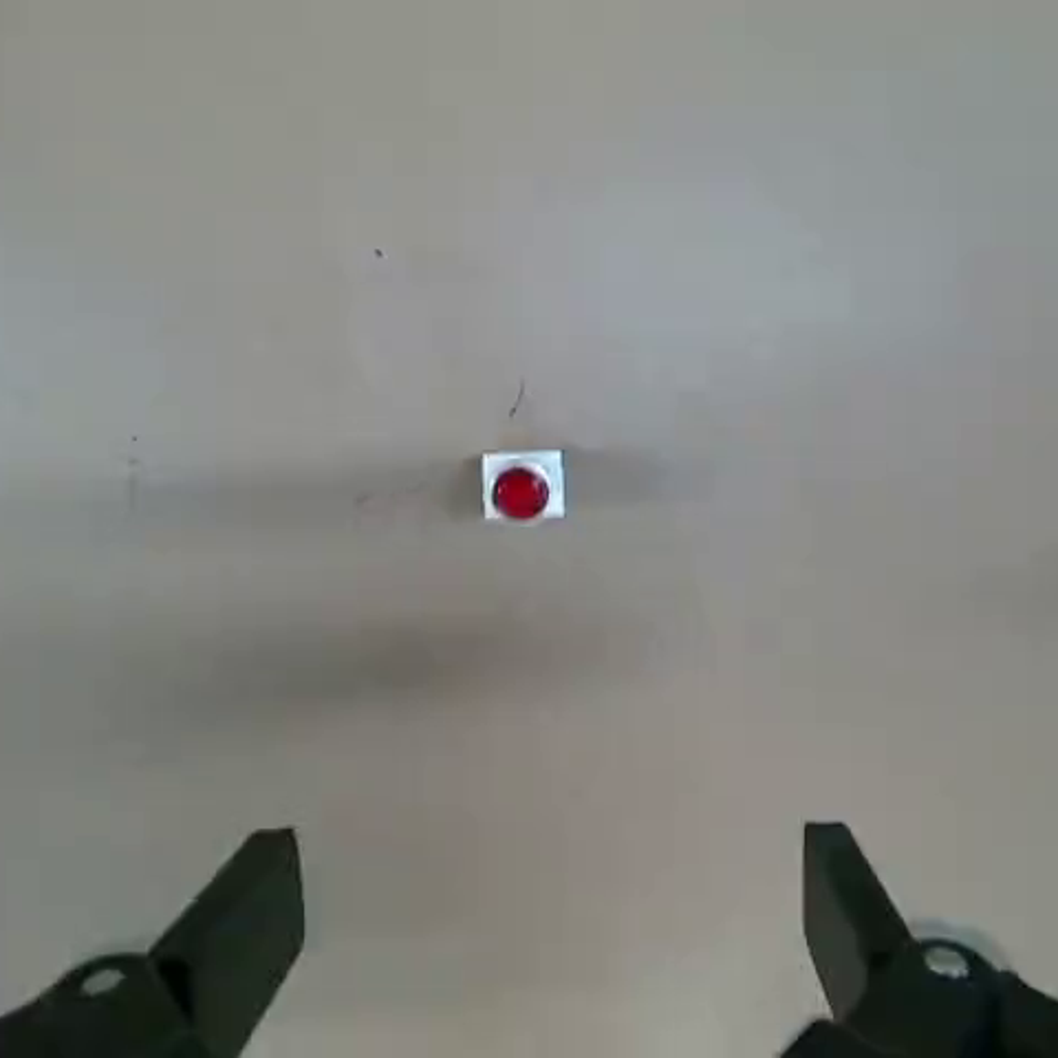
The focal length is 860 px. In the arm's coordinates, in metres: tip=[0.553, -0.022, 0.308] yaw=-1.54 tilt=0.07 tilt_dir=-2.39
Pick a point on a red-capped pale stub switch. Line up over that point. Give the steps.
Red-capped pale stub switch: pixel (523, 483)
Where the gripper would land: (565, 541)
Gap right in the picture ~ -0.018 m
Gap up in the picture ~ 0.039 m
Picture right, in the arm's axes = (cos(yaw), sin(yaw)) = (cos(-1.54), sin(-1.54)) = (0.031, -1.000)
Picture up, in the arm's axes = (-sin(yaw), cos(yaw)) = (1.000, 0.031)
Move = gap right * picture right + gap up * picture up = -0.018 * (0.031, -1.000) + 0.039 * (1.000, 0.031) = (0.038, 0.019) m
Goal = tip + move = (0.553, -0.022) + (0.038, 0.019) = (0.591, -0.003) m
Distance to move = sqrt(0.038**2 + 0.019**2) = 0.042 m
Already lined up (within 0.02 m)? 0.042 >= 0.02, so no
